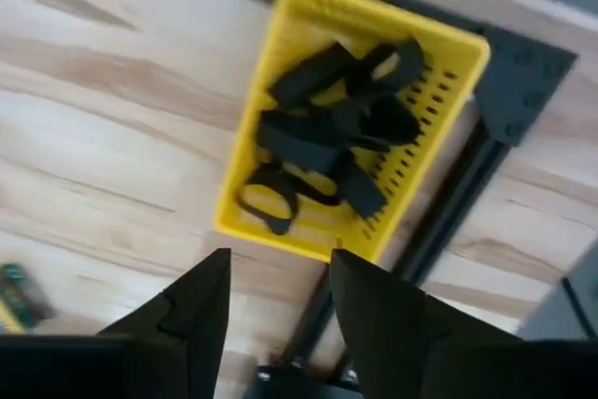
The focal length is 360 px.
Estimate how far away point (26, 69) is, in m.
0.259
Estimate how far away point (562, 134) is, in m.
0.254
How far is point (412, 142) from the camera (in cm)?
22.5
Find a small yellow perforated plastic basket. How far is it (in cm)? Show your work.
Location: (424, 122)
Opposite edges: (247, 101), (435, 156)
Apparent span = sqrt((435 - 247)**2 + (156 - 101)**2) = 196 px
Real span ~ 11.5 cm
Depth = focal length * real span / apparent span = 360 * 11.5 / 196 = 21.1 cm
